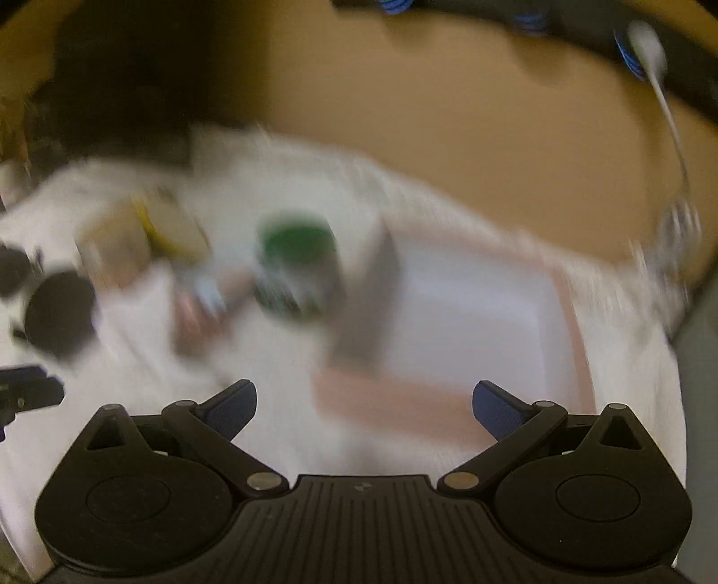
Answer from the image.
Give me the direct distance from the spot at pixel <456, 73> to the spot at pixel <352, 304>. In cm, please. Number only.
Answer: 28.6
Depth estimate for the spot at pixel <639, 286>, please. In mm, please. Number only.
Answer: 275
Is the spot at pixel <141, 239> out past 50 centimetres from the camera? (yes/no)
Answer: No.
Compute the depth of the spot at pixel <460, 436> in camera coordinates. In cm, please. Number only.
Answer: 21.6
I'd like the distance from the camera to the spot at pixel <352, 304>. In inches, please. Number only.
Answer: 9.9
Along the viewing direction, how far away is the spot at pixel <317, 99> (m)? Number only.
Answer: 0.395
